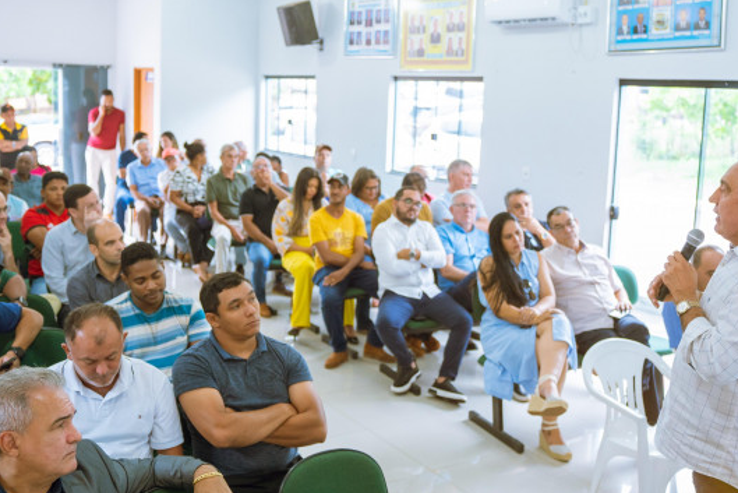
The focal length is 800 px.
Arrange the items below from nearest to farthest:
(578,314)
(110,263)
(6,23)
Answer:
(110,263) < (578,314) < (6,23)

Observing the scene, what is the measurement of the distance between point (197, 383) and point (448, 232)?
11.2ft

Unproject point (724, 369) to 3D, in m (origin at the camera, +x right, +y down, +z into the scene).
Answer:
(0.96, 0.33, 2.15)

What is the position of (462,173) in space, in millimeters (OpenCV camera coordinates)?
(814, -632, 6906)

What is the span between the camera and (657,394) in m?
3.65

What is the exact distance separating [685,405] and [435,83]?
6.75 metres

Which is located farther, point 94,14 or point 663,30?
point 94,14

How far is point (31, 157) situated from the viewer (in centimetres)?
776

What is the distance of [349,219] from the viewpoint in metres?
5.99

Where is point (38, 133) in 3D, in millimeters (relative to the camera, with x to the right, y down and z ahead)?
(-5313, -1820, 12846)

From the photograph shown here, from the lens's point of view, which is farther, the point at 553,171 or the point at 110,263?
the point at 553,171

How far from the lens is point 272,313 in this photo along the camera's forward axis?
6.85 m

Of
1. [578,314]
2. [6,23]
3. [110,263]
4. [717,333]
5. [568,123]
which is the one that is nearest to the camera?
[717,333]

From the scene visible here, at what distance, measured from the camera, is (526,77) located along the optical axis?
24.1 feet

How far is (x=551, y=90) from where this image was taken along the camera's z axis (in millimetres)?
7085

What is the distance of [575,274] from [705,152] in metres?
2.18

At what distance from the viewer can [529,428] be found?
15.1 ft

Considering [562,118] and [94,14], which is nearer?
[562,118]

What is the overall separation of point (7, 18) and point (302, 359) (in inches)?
446

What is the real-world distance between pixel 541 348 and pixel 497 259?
0.56m

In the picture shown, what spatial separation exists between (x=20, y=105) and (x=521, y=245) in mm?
10578

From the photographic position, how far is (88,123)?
41.8 feet

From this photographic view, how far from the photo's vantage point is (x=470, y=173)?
693 cm
